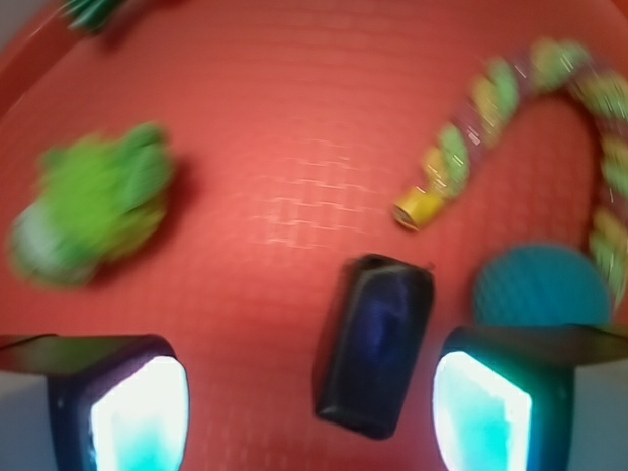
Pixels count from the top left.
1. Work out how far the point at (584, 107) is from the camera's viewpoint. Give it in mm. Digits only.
129
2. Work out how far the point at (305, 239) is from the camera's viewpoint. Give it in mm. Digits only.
133
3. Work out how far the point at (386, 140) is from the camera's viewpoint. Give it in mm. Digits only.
133
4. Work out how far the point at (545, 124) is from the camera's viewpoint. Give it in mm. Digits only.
129
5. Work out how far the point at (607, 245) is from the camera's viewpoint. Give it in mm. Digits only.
114
